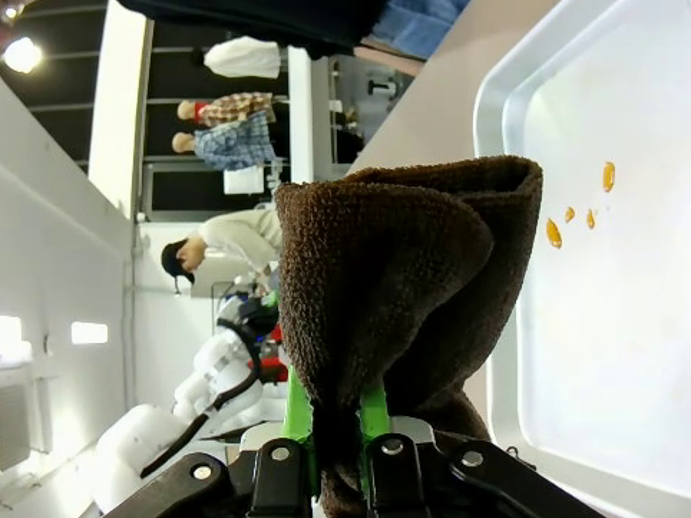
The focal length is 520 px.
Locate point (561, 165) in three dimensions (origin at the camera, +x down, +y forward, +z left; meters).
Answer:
(-0.075, 0.400, -0.177)

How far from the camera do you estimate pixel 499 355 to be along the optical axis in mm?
469

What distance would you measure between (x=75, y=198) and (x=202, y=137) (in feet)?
4.28

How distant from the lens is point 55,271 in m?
3.70

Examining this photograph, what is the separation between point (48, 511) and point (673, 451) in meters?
3.79

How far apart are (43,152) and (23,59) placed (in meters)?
1.96

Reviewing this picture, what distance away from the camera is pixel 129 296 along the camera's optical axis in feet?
19.63

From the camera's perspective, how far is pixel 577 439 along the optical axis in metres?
0.38

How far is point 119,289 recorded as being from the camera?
18.351 ft

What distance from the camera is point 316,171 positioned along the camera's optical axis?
202.4 centimetres

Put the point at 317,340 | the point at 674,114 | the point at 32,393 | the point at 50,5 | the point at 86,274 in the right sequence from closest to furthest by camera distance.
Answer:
the point at 317,340 < the point at 674,114 < the point at 32,393 < the point at 86,274 < the point at 50,5

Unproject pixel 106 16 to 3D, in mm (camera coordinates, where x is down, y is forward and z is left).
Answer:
(-3447, 6366, 3382)

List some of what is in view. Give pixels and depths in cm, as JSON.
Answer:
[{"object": "cloth", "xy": [410, 271], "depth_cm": 11.1}]

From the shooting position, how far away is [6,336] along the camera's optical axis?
2.75m

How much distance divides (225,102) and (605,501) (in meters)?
4.81

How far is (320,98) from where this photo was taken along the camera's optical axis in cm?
209.6

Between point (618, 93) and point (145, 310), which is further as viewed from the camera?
point (145, 310)

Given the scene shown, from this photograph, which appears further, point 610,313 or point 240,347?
point 240,347
